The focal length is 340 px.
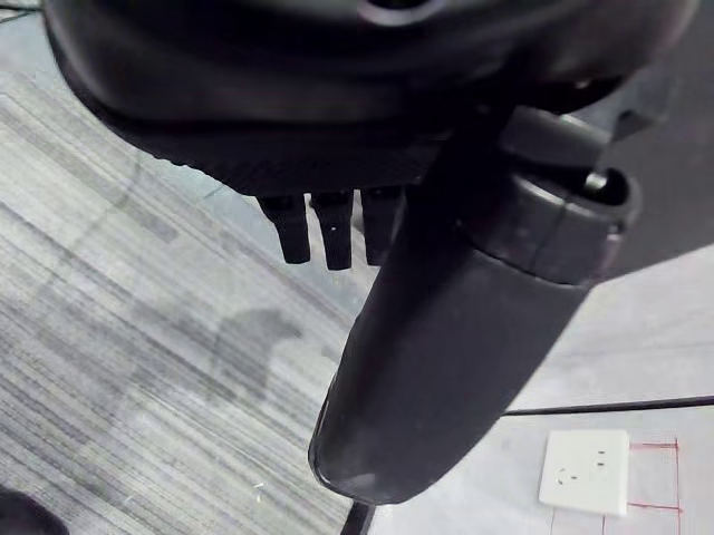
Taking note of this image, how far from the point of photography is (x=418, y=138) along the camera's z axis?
0.061 metres

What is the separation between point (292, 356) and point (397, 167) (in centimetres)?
62.5

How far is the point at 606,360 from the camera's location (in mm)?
441

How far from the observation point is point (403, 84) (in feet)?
0.159

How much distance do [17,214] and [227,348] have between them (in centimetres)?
36.7

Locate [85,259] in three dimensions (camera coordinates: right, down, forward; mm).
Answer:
(-449, -34, 536)

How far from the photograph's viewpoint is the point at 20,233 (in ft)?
1.651

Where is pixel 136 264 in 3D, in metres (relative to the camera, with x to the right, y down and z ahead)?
(-0.391, -0.027, 0.569)

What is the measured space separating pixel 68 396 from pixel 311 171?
601 mm

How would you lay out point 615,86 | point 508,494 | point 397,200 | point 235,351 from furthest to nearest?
point 235,351 > point 508,494 > point 397,200 > point 615,86

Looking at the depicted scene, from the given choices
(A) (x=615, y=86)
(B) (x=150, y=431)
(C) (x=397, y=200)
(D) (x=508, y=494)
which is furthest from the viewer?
(B) (x=150, y=431)

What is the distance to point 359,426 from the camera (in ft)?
0.242

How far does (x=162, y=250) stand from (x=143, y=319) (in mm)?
125

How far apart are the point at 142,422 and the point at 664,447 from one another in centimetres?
64.9

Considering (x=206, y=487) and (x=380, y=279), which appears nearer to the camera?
(x=380, y=279)

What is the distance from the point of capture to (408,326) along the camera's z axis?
61mm

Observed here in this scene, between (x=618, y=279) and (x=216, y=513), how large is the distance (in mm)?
698

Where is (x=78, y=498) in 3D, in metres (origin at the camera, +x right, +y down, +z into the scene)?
(-0.386, 0.288, 0.444)

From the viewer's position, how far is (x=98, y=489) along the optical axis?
1.501ft

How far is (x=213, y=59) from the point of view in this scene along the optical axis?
44 millimetres

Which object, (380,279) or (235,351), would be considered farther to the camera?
(235,351)

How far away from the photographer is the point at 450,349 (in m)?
0.060

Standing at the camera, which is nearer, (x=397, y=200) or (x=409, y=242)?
(x=409, y=242)
